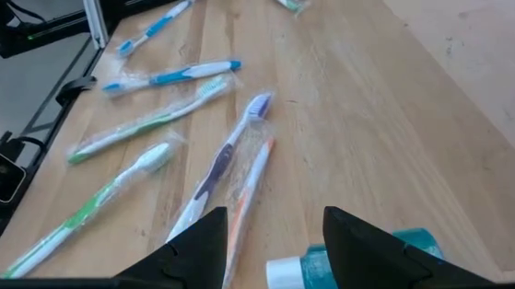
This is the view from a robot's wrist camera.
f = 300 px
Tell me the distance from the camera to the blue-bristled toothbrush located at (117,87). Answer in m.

0.385 meters

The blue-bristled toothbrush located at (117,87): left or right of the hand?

left

